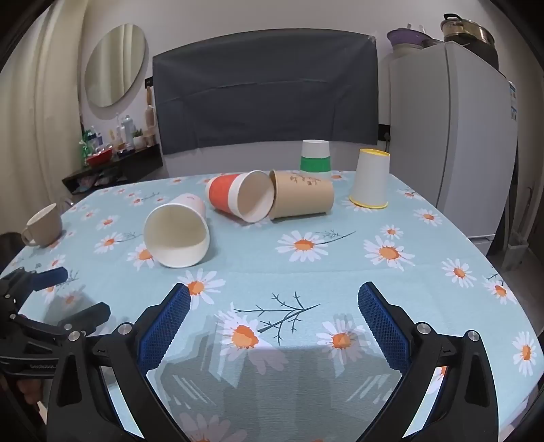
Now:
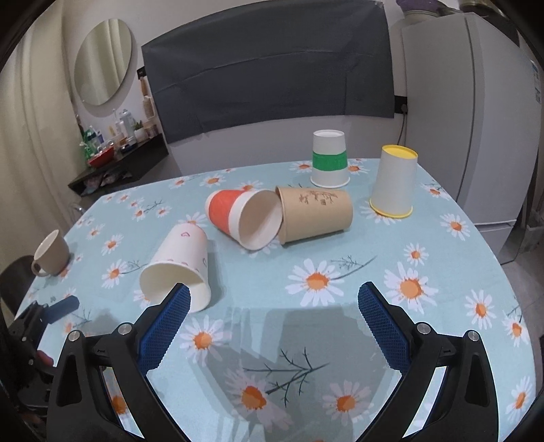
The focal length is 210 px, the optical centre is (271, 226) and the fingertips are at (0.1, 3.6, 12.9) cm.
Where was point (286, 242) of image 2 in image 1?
[275, 217]
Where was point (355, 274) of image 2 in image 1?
[337, 241]
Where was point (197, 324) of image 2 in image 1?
[191, 275]
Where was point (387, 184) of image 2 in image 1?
[363, 179]
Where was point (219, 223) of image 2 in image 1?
[218, 200]
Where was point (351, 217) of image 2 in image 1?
[332, 203]
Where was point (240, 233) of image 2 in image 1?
[238, 204]
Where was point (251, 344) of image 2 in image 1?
[243, 290]
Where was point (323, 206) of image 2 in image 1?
[309, 186]
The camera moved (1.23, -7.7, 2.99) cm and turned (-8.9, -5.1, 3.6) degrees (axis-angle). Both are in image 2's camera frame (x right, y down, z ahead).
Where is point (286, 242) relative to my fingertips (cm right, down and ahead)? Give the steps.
Match in image 1: (275, 217)
Lens distortion: small
With the camera's turn undone = (275, 217) rotated by (8.9, 5.1, -3.6) degrees = (292, 183)
Parallax in y = 183 − 242 = -59 px
Pixels from centre = 183 − 226 = -43 px
Depth = (focal length × move down − pixels from centre × move ahead) ÷ parallax = (210 × (-7.7) − (-43) × 2.99) ÷ (-59) = (-1617 − (-128.57)) ÷ (-59) = -1488.43 ÷ (-59) = 25.2 cm
Right of the camera = (x − centre x) × depth ÷ focal length = (286 − 271) × 25.2 ÷ 210 = 1.8 cm
Down from the camera = (y − centre y) × depth ÷ focal length = (242 − 226) × 25.2 ÷ 210 = 1.9 cm
From the fingertips = (right, down, depth) − fingertips = (1.8, 1.9, 25.2) − (0.1, 3.6, 12.9) = (1.7, -1.7, 12.3) cm
If I closed now, would that point be between the fingertips? no
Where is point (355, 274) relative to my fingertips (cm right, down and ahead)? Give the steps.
Match in image 1: (337, 241)
Lens distortion: small
With the camera's turn undone = (337, 241) rotated by (8.9, 5.1, -3.6) degrees = (358, 203)
Parallax in y = 203 − 274 = -71 px
Pixels from centre = 203 − 226 = -23 px
Depth = (focal length × move down − pixels from centre × move ahead) ÷ parallax = (210 × (-7.7) − (-23) × 2.99) ÷ (-71) = (-1617 − (-68.77)) ÷ (-71) = -1548.23 ÷ (-71) = 21.8 cm
Right of the camera ≈ 9.5 cm
Down from the camera ≈ 5.4 cm
From the fingertips = (right, down, depth) − fingertips = (9.5, 5.4, 21.8) − (0.1, 3.6, 12.9) = (9.4, 1.8, 8.9) cm
If I closed now, would that point be between the fingertips? no
